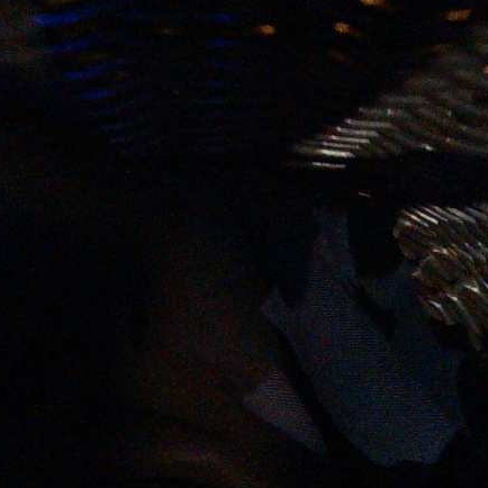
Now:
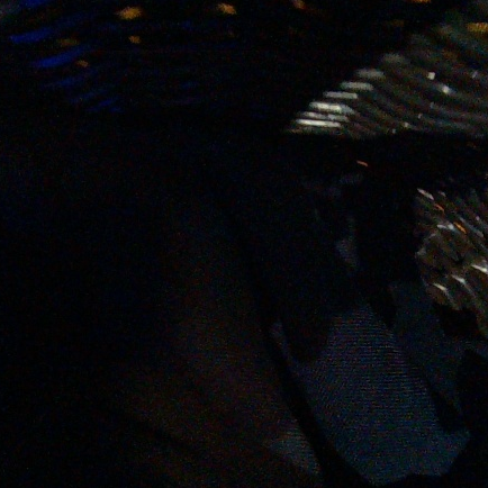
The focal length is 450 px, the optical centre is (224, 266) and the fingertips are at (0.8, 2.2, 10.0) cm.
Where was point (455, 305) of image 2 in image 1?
[449, 320]
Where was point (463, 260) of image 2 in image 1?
[456, 280]
